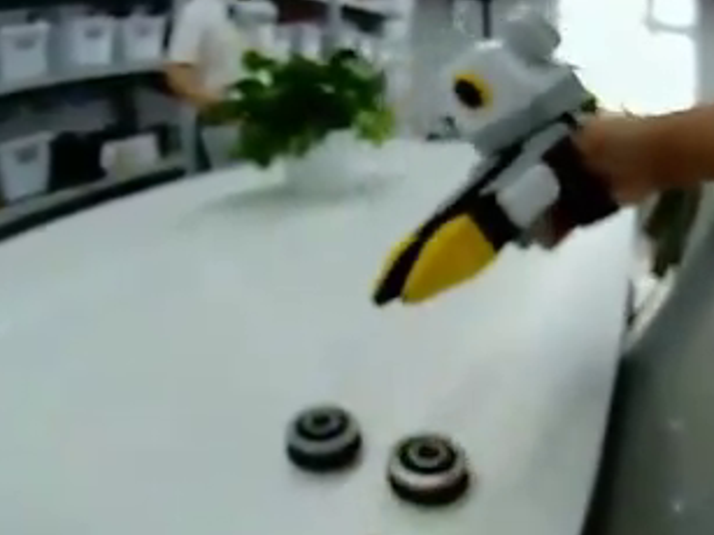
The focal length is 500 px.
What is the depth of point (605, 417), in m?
0.30
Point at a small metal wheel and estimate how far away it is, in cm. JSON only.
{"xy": [322, 433], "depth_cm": 26.5}
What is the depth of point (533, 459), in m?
0.27
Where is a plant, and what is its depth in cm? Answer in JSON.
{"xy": [296, 101], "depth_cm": 81.5}
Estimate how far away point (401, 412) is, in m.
0.31
